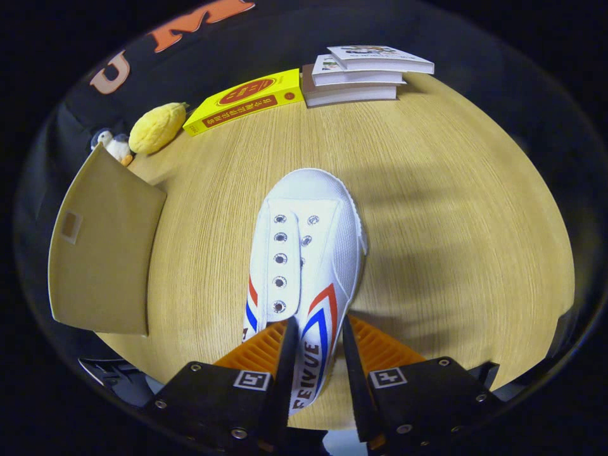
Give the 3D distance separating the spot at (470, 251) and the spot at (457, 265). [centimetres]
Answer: 2.1 centimetres.
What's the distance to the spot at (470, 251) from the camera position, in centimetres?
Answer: 13.9 centimetres.
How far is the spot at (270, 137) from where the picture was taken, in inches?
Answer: 11.3 inches.
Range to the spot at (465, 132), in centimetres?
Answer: 19.9 centimetres.
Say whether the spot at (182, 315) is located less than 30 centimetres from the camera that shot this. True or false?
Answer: True.
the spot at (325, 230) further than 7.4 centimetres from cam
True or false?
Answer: True.
